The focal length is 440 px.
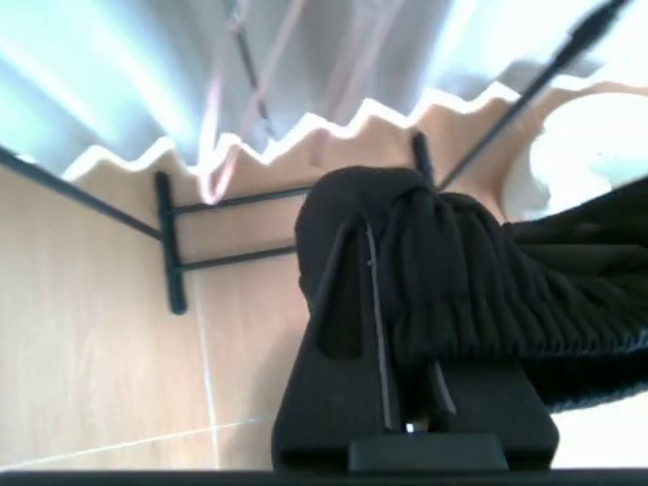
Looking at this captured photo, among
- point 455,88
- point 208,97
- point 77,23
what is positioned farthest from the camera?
point 455,88

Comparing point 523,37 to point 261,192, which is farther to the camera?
point 261,192

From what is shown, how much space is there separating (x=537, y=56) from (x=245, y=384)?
1167 millimetres

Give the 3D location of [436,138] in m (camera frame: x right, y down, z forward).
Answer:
(0.346, -0.322, 1.339)

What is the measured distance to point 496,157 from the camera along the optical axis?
4.349 ft

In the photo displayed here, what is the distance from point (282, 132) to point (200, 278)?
468 millimetres

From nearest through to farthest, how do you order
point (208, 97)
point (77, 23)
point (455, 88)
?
point (77, 23) → point (208, 97) → point (455, 88)

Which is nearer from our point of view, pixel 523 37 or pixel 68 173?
pixel 523 37

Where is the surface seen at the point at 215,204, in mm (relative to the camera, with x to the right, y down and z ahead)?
(-306, -112, 1298)

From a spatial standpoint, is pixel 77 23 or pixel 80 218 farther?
pixel 80 218

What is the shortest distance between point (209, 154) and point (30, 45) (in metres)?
0.552

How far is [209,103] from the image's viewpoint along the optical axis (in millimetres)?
1056

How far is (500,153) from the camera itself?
1329 mm

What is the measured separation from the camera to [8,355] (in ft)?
3.954

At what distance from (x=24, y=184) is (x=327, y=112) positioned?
88.0 centimetres

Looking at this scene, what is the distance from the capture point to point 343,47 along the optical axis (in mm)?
955

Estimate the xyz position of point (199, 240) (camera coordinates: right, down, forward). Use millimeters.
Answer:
(-346, -8, 1276)

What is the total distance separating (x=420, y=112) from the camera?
134.9 cm

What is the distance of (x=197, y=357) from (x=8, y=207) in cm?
68.4

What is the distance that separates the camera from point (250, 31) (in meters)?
0.823

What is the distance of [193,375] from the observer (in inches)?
46.99

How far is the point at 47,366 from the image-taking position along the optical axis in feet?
3.932

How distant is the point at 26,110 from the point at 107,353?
61.6 cm
